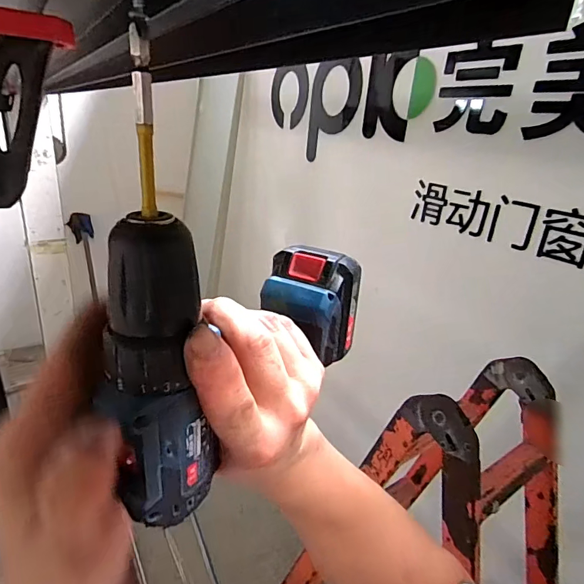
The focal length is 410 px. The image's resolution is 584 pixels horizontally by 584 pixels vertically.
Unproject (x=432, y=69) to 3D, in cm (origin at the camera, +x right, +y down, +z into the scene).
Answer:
(50.0, -79.2, 144.9)

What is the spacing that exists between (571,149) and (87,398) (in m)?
1.333

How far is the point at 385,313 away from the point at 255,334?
170.9 cm

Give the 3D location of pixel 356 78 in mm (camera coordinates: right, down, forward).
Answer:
(284, -934, 1784)

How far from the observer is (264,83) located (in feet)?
7.722

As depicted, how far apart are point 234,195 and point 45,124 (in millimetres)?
1137

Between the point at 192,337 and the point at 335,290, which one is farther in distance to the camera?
the point at 335,290

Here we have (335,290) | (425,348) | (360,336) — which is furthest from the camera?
(360,336)

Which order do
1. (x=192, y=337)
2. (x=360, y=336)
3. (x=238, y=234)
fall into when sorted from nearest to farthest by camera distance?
(x=192, y=337) < (x=360, y=336) < (x=238, y=234)

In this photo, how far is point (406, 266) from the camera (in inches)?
66.54

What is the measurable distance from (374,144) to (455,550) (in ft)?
4.919

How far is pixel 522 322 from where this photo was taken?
134.3 centimetres

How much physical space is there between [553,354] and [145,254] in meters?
1.456

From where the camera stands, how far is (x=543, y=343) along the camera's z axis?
130.8cm

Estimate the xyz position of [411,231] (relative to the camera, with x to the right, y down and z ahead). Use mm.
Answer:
(477, -240, 1628)

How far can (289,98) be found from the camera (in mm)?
2203

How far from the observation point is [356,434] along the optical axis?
2052mm

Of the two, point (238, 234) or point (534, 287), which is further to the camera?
point (238, 234)

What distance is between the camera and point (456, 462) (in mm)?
702

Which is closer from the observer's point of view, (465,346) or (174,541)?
(465,346)

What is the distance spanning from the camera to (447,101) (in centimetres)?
142.6

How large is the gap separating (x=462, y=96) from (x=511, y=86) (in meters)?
0.183

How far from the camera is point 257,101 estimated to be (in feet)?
8.018
